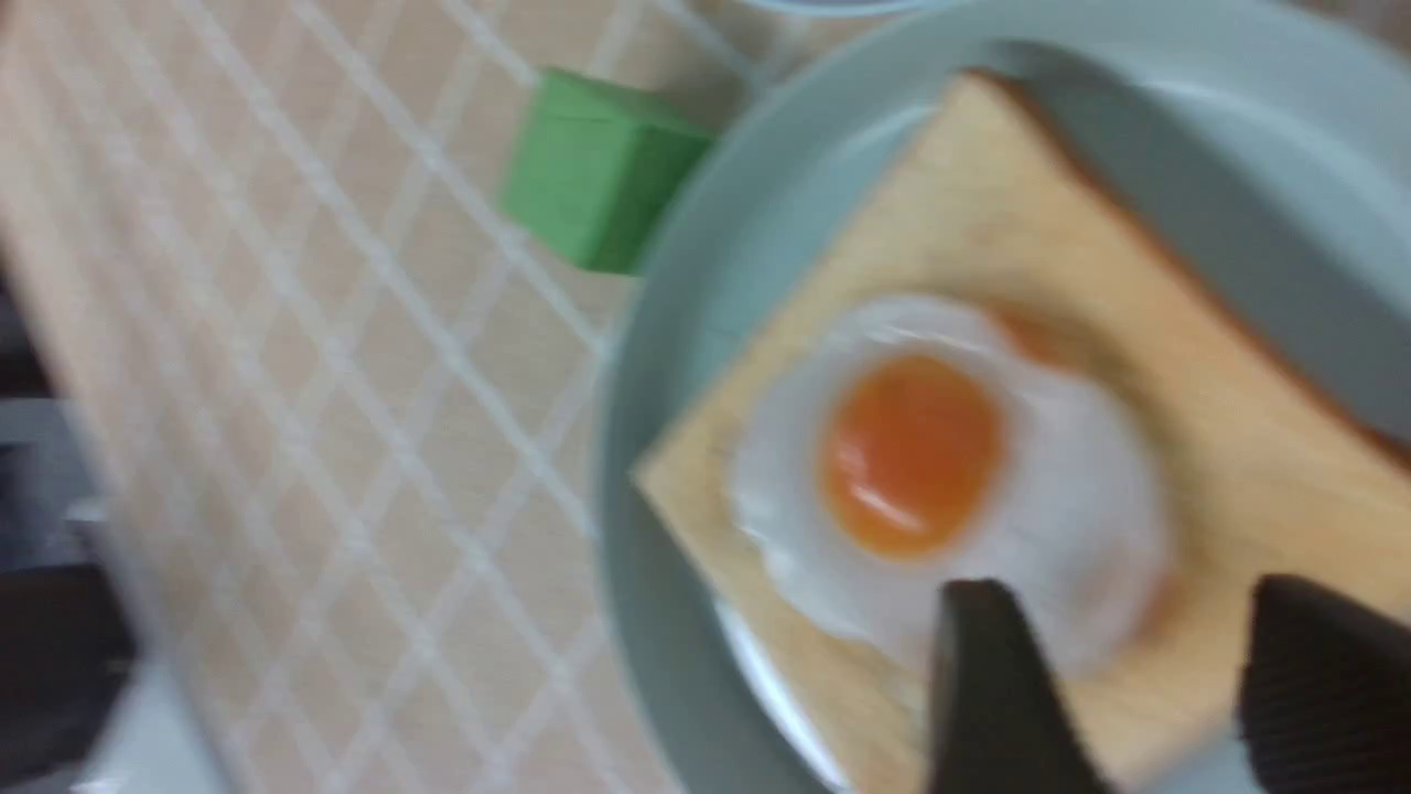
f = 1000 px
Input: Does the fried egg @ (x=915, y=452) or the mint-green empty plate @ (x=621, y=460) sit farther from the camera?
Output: the mint-green empty plate
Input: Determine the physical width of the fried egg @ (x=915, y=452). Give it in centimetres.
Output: approx. 8.0 centimetres
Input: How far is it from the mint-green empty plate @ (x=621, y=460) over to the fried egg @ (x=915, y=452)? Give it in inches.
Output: approx. 3.3 inches
